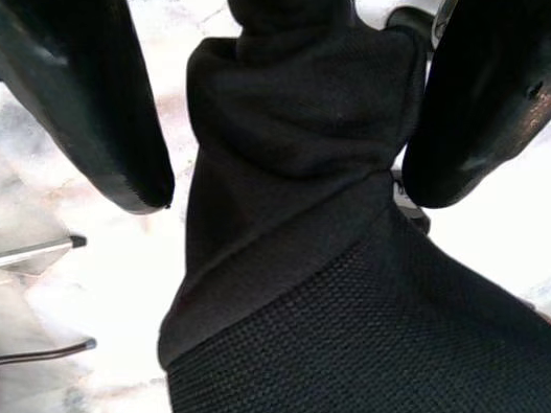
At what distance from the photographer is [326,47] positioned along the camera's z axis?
0.08 metres

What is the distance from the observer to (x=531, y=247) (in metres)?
0.85

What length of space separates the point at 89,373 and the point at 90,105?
1.10m

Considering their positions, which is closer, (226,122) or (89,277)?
(226,122)

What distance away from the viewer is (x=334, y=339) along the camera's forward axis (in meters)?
0.07

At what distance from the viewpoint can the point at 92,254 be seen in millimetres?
901

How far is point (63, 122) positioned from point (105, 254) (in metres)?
0.91

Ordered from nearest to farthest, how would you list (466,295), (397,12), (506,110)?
(506,110)
(466,295)
(397,12)

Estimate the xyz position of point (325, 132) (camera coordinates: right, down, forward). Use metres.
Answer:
(0.009, -0.014, 0.080)

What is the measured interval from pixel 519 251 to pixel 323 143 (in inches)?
36.20

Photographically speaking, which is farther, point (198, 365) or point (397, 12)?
point (397, 12)

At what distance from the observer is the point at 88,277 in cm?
91.5

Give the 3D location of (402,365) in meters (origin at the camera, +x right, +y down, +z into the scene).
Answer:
(0.022, 0.027, 0.072)

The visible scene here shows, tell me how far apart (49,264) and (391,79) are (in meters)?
0.99

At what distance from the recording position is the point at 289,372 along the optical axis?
0.07m

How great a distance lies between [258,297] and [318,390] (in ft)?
0.06

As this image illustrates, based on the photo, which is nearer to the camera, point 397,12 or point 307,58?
point 307,58

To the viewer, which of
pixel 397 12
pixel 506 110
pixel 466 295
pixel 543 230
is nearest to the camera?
pixel 506 110

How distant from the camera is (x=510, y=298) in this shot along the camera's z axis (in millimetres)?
95

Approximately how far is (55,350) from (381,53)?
1044 millimetres

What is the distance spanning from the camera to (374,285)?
7.7cm

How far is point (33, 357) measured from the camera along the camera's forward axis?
896 mm

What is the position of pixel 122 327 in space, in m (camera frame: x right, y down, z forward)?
(-0.353, 0.281, 0.944)
